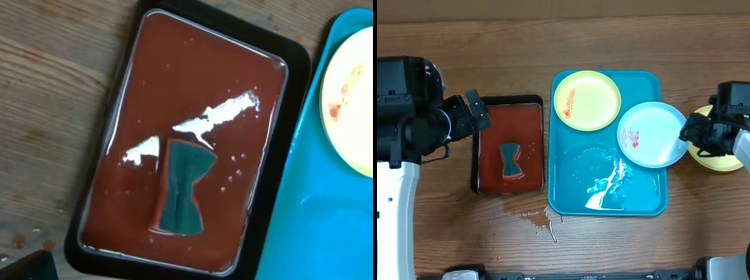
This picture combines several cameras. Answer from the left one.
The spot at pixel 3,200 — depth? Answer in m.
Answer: 0.336
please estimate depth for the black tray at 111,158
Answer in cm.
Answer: 35.1
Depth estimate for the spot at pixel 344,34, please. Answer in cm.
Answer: 39.8
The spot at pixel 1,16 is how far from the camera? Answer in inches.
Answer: 13.2
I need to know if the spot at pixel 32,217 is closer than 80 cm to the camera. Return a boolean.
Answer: True
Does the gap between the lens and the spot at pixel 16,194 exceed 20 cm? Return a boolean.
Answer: True
